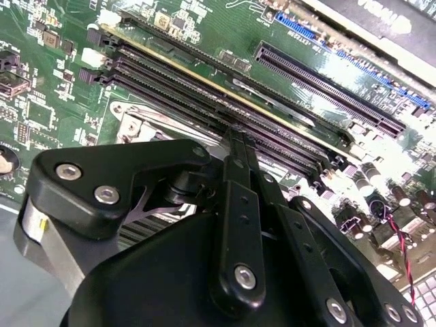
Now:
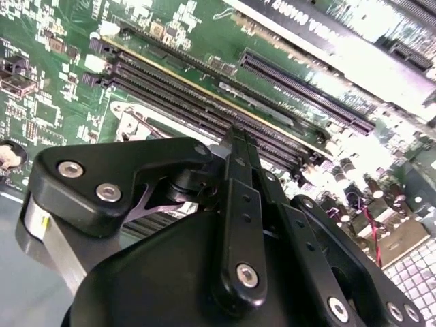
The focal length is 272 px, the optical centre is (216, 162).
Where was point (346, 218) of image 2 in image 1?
[368, 228]
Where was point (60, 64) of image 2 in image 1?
[55, 60]
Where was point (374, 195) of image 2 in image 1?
[400, 203]
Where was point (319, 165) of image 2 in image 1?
[342, 170]
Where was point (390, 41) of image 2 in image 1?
hidden
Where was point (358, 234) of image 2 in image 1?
[381, 245]
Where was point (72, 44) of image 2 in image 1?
[68, 38]
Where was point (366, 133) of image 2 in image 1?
[395, 134]
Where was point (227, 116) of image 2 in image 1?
[240, 117]
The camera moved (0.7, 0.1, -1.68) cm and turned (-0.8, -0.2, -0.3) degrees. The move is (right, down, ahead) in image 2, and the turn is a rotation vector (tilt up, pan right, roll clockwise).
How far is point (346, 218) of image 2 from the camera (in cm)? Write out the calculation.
Same point in image 1: (368, 228)
Lens distortion: small
Without the rotation = (368, 228) rotated by (0.8, 0.2, 0.3) degrees = (368, 225)
Disparity in x = 368 - 346 = 22 px
Pixels from centre = 368 - 216 = 152 px
Depth = (focal length * move right - pixels from centre * move ahead) / disparity = (272 * 0.7 - 152 * (-1.68)) / 22 = (190.4 - (-255.36)) / 22 = 445.76 / 22 = 20.3 cm
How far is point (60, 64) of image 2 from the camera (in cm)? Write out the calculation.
Same point in image 1: (55, 60)
Lens distortion: small
Without the rotation = (55, 60) rotated by (0.8, 0.2, 0.3) degrees = (56, 55)
Disparity in y = 55 - 64 = -9 px, too small to triangulate
Depth ≈ 16.8 cm
